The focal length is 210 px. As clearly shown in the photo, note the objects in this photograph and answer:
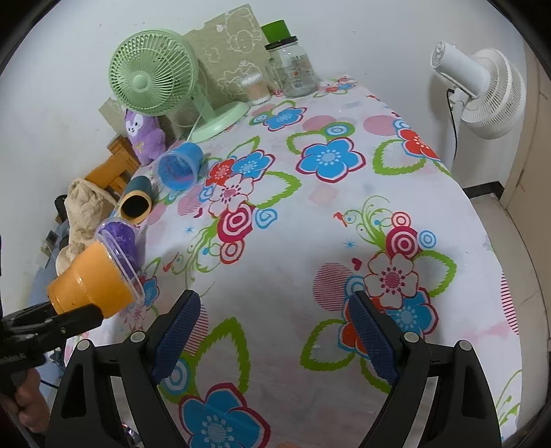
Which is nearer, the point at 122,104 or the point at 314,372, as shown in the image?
the point at 314,372

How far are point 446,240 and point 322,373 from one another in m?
0.134

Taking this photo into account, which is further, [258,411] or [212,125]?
[212,125]

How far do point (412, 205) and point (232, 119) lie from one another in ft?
1.393

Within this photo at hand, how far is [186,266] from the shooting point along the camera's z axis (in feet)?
0.723

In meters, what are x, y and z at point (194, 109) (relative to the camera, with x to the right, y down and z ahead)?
(-0.241, -0.384, 0.529)

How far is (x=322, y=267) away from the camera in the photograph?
0.524ft

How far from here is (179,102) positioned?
1.170 feet

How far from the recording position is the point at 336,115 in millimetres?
285

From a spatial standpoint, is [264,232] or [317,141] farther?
[317,141]

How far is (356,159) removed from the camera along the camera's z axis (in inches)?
8.32

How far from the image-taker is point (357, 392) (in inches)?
3.87

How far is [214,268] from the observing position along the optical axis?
0.666 feet

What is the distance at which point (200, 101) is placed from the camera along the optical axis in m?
0.420

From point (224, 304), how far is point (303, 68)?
0.448 metres

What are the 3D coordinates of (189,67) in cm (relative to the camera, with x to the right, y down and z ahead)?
(-15.9, -32.0, 28.5)

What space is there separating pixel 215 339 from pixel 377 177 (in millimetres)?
211

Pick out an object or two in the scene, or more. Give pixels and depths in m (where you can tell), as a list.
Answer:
- flowered tablecloth (310, 221): 0.189 m
- orange cup (93, 283)
- white fan (482, 86)
